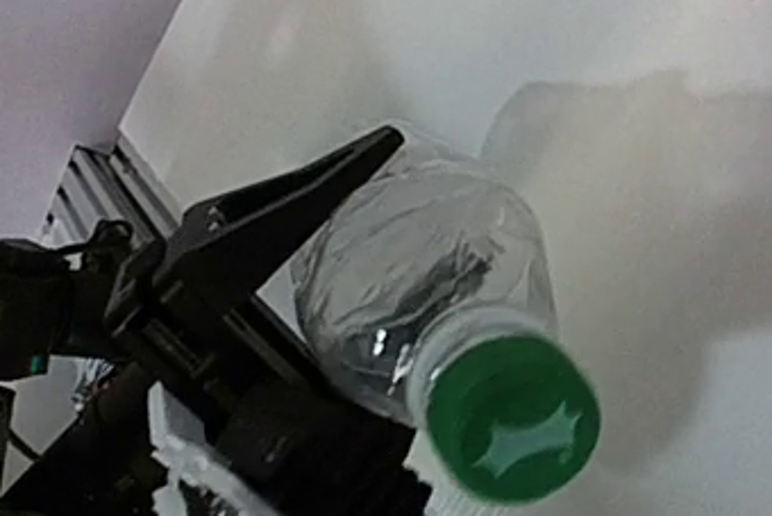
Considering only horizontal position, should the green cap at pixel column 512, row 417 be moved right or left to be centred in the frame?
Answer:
left
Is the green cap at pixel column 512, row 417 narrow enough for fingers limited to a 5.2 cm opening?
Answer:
yes
